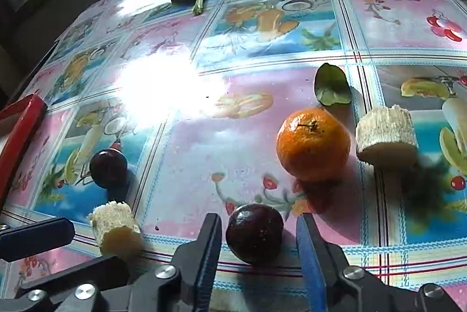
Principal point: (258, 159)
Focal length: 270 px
Q1. How many mm is the banana chunk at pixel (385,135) from the camera along each axis? The axes are x right, y down, z forward; give signed x, y, z.
A1. [59, -9, 113]

